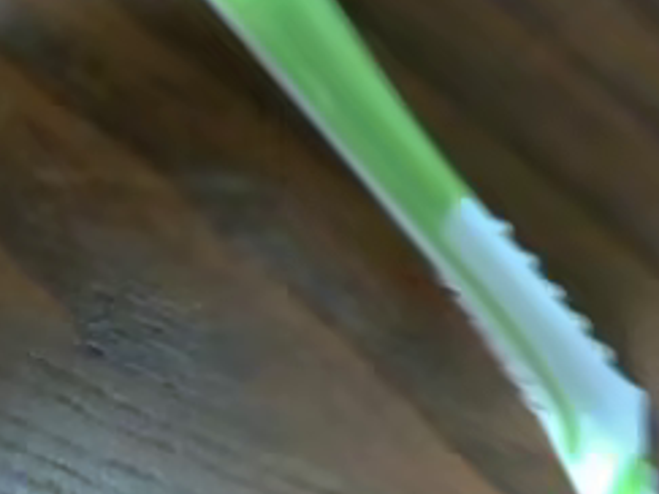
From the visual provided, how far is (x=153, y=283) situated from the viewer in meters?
0.094

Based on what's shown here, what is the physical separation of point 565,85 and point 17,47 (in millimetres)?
57

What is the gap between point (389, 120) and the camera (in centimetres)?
8.5

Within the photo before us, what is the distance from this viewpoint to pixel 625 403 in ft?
0.323

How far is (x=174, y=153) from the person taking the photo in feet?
0.296

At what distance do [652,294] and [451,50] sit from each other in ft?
0.127

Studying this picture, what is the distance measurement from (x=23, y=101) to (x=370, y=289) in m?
0.042

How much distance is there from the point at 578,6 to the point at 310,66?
0.031 metres

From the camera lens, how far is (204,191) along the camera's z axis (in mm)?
92

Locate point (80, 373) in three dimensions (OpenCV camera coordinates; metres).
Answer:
(-0.027, 0.014, 0.095)

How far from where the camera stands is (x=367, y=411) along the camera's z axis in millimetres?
103

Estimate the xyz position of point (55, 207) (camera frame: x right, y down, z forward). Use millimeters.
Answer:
(-28, -4, 90)

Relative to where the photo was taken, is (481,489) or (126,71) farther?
(481,489)

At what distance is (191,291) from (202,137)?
17mm

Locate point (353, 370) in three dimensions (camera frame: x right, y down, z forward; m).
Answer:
(0.003, 0.014, 0.101)

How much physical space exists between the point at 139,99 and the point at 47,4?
1.2 cm

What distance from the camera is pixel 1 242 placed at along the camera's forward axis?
9.0 centimetres

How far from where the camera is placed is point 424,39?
0.092m

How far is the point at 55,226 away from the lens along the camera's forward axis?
0.090 meters
